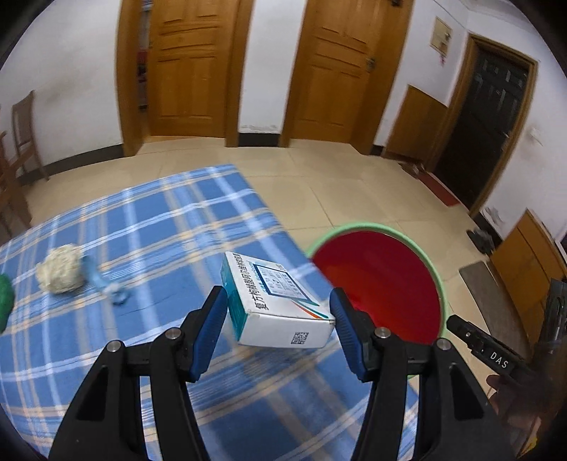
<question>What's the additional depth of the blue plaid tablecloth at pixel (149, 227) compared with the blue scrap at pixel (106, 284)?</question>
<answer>Approximately 7.8 centimeters</answer>
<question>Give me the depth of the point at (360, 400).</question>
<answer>Approximately 14.1 centimeters</answer>
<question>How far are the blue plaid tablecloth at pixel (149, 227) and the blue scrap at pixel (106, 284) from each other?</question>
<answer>Approximately 9.8 centimeters</answer>
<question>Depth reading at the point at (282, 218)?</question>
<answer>Approximately 112.9 centimeters</answer>
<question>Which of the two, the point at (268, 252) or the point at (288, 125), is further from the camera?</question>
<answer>The point at (288, 125)</answer>
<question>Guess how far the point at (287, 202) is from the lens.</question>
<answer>Approximately 122.9 centimeters</answer>
